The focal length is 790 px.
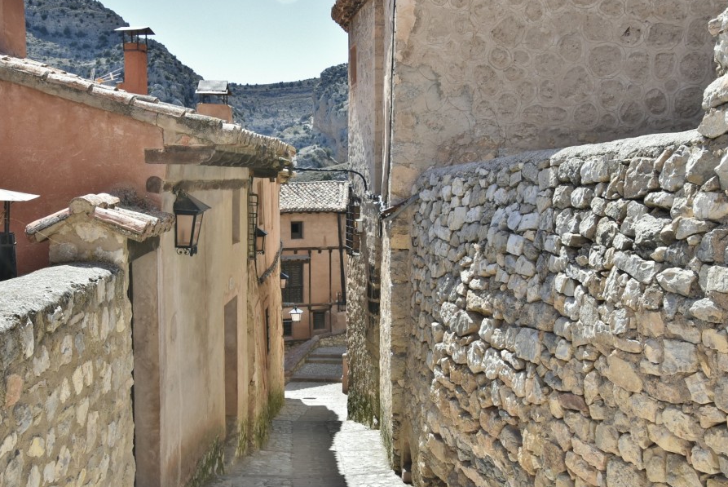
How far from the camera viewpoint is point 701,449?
11.4ft

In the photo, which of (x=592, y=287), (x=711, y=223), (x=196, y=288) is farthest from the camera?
(x=196, y=288)

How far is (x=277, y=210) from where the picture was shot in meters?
17.0

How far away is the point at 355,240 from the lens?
13.3 metres

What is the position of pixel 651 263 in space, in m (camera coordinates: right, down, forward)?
(1.38, 0.09, 3.79)

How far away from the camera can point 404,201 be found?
27.2ft

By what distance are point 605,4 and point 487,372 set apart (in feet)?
12.7

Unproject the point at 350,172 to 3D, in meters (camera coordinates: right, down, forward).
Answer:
(-0.22, -1.21, 13.40)

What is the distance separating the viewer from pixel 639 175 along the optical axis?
3.95 metres

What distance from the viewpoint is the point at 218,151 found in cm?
700

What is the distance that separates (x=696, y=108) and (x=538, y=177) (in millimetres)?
3013

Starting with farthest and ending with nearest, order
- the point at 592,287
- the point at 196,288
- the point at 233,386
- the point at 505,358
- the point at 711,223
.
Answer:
the point at 233,386 → the point at 196,288 → the point at 505,358 → the point at 592,287 → the point at 711,223

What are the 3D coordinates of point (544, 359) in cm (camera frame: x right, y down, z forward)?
(113, 73, 494)

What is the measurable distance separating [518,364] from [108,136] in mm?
3543

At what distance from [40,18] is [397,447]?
47812 millimetres

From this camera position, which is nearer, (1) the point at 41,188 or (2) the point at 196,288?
(1) the point at 41,188

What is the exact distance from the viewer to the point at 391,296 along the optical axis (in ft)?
28.7

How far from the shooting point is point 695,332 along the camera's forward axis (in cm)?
347

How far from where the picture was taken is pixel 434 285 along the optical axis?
740cm

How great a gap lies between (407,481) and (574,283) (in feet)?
14.8

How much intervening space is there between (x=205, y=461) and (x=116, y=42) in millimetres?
43947

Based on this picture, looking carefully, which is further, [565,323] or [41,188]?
[41,188]
